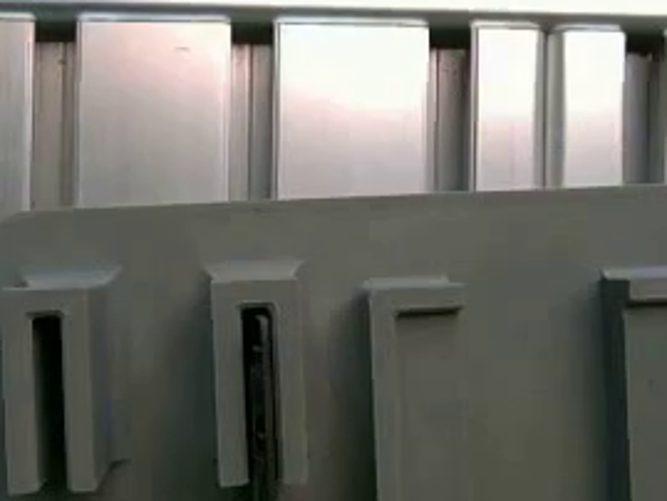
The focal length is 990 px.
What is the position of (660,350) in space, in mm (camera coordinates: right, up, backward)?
(60, -19, -188)

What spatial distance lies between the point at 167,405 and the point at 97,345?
0.076 feet

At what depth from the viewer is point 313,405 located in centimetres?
19.0

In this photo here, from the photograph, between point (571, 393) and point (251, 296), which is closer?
point (251, 296)

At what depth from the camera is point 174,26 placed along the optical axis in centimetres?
19.4

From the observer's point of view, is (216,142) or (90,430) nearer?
(90,430)

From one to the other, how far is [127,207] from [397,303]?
55 mm

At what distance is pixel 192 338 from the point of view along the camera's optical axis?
0.618 feet

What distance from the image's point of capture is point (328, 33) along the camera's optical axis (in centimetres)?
19.8

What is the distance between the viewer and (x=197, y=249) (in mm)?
189

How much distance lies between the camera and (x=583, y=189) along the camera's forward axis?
0.642 ft

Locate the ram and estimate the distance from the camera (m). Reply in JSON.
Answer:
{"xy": [256, 492], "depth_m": 0.176}

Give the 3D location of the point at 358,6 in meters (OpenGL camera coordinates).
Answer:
(0.005, 0.049, -0.199)

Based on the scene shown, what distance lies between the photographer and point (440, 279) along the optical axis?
0.628ft

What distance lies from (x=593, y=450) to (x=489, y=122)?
0.067 m

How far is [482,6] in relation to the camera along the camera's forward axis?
0.202m

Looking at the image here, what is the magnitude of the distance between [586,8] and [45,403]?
0.429 feet
